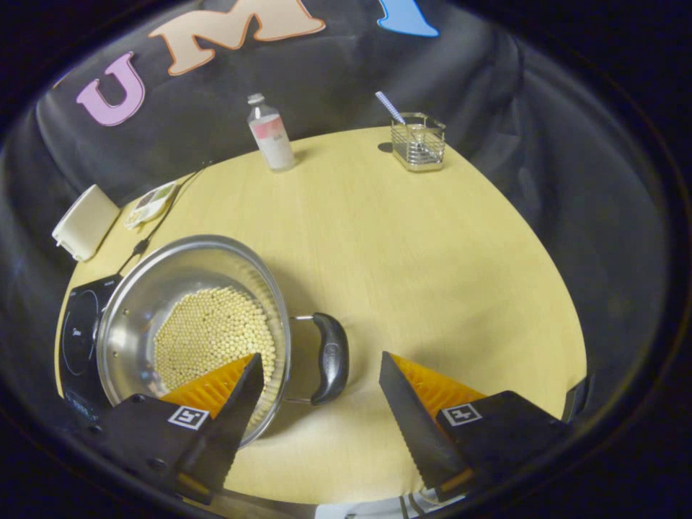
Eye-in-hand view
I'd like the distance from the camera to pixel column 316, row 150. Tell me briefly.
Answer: Somewhere near 484 mm.
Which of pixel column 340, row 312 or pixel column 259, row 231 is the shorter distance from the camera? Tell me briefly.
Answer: Going with pixel column 340, row 312.
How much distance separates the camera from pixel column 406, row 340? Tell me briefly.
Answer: Depth: 216 mm.
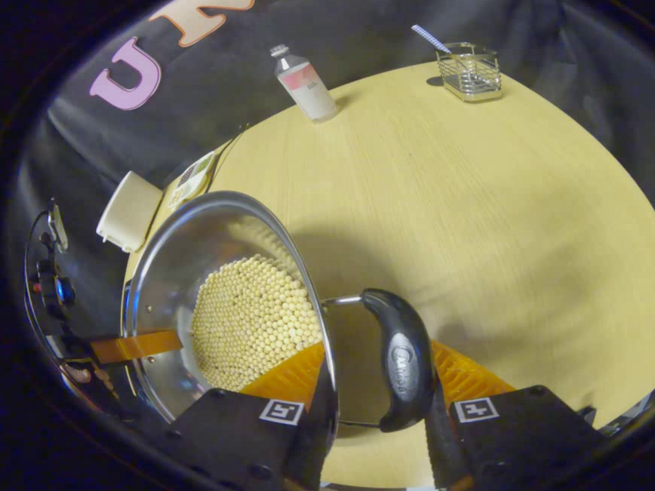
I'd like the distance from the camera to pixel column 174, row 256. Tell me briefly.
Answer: Somewhere near 243 mm.
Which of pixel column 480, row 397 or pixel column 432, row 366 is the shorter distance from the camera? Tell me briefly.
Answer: Going with pixel column 480, row 397.
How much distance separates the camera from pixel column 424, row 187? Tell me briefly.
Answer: Depth: 240 mm.
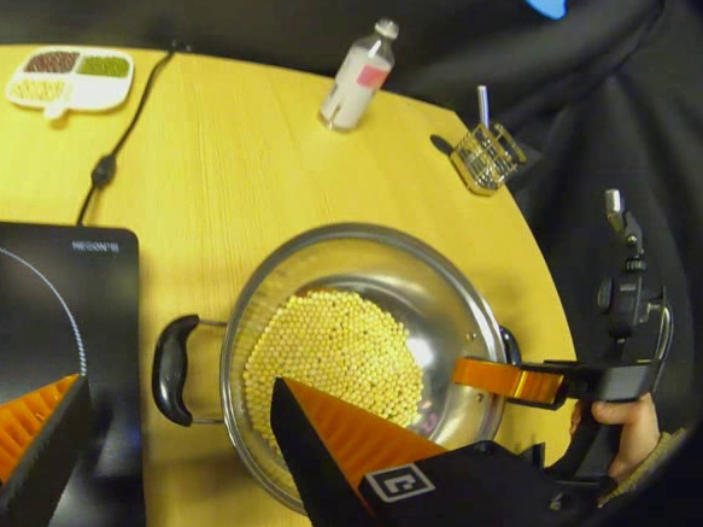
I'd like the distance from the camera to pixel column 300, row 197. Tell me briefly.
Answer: Somewhere near 414 mm.
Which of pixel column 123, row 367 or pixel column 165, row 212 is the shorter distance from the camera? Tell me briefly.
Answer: Going with pixel column 123, row 367.
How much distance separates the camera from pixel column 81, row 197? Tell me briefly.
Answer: Depth: 280 mm.
